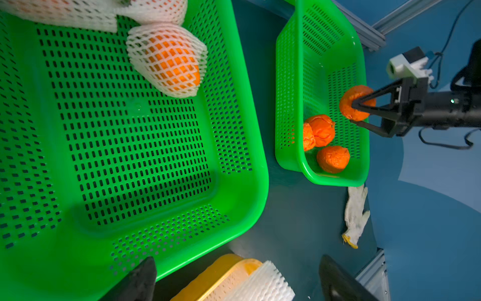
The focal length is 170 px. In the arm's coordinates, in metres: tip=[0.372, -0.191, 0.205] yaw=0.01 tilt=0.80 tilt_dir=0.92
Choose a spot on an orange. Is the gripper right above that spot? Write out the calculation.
Orange: pixel (333, 157)
Spot straight below the gripper: (172, 213)
Gap right in the image: about 0.350 m
Gap up in the image: about 0.099 m
Image right, in the arm's axes = (cos(yaw), sin(yaw)) = (cos(0.01), sin(0.01)) = (1.000, 0.010)
Image up, in the arm's axes = (-sin(yaw), cos(yaw)) = (-0.010, 1.000)
Move = gap right * image right + gap up * image up = 0.350 * (1.000, 0.010) + 0.099 * (-0.010, 1.000) = (0.349, 0.103) m
Goal = tip + move = (0.372, -0.191) + (0.349, 0.103) = (0.721, -0.088) m
Length of the move = sqrt(0.349^2 + 0.103^2) = 0.364 m
Lined up (within 0.02 m)? 0.364 >= 0.02, so no
